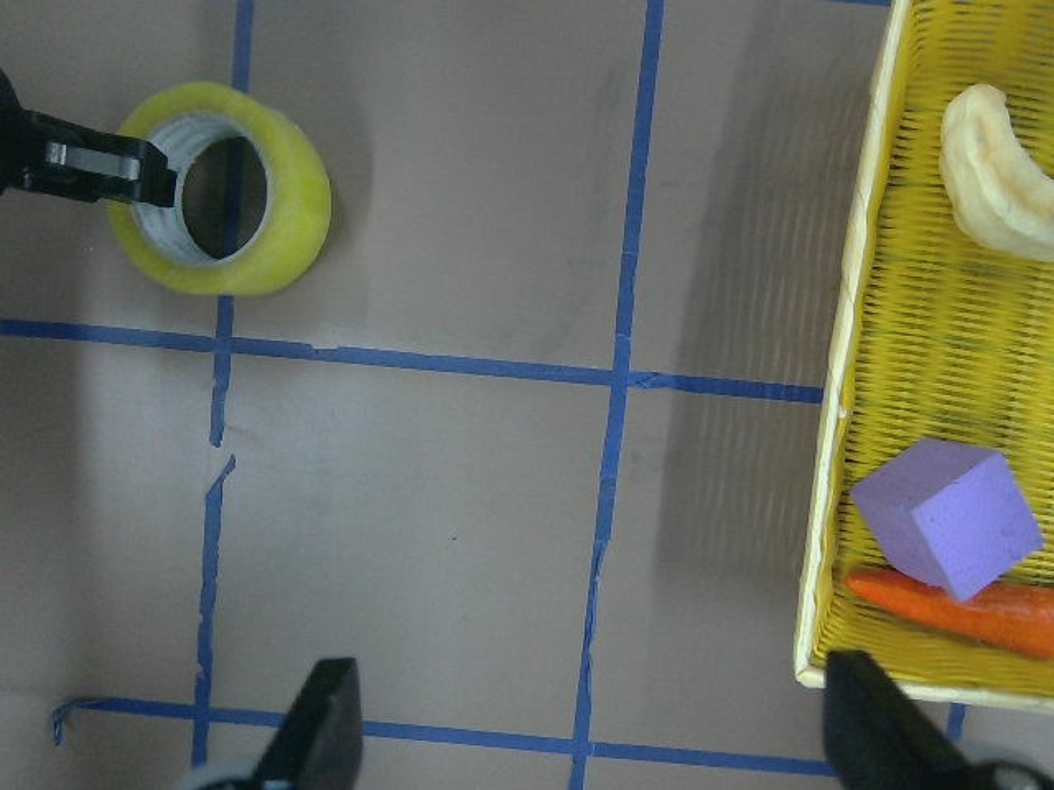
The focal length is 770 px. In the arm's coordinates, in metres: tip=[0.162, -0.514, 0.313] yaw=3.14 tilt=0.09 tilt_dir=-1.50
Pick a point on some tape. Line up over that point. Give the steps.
Tape: pixel (191, 116)
Where the gripper would land: (555, 477)
Gap right in the picture ≈ -0.193 m
Gap up in the picture ≈ 0.210 m
Picture right, in the arm's axes = (cos(yaw), sin(yaw)) = (cos(3.14), sin(3.14)) = (-1.000, 0.002)
Picture up, in the arm's axes = (-sin(yaw), cos(yaw)) = (-0.002, -1.000)
Move = gap right × picture right + gap up × picture up = -0.193 × (-1.000, 0.002) + 0.210 × (-0.002, -1.000) = (0.193, -0.210) m
New position = tip + move = (0.162, -0.514) + (0.193, -0.210) = (0.355, -0.724) m
Length of the move = √(0.193² + (-0.210)²) = 0.285 m
Lined up already (within 0.02 m)? 0.285 ≥ 0.02, so no
